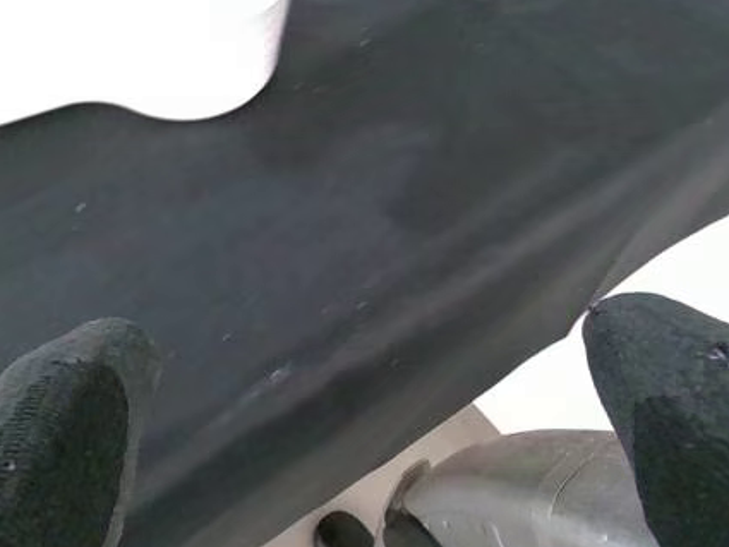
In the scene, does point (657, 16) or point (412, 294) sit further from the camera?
point (657, 16)

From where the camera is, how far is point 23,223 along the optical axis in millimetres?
205

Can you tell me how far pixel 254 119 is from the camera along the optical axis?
0.241 metres

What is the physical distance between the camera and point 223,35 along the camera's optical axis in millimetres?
199

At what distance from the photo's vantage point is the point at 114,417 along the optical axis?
8.3 centimetres

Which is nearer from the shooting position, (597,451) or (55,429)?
(55,429)

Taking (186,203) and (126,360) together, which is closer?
(126,360)

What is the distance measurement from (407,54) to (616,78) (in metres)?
0.086

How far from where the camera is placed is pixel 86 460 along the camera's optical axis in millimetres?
76

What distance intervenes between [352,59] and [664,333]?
0.659 ft

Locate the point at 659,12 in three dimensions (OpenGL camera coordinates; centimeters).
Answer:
(12.9, 11.5, -31.0)

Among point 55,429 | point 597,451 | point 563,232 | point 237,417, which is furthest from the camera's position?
point 597,451

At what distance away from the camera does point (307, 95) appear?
0.824 ft

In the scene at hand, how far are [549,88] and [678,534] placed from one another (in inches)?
8.76

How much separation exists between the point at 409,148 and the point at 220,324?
0.311ft

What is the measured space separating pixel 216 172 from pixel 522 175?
109 millimetres

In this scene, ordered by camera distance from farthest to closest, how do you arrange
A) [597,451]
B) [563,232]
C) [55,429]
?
[597,451]
[563,232]
[55,429]

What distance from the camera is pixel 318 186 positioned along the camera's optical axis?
0.234 m

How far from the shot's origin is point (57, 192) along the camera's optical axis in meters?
0.212

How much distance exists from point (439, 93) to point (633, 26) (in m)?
0.102

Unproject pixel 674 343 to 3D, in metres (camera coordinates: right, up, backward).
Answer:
(0.036, -0.008, -0.084)

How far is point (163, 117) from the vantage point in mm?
222

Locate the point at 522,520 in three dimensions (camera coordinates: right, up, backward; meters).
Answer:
(0.092, -0.145, -0.417)
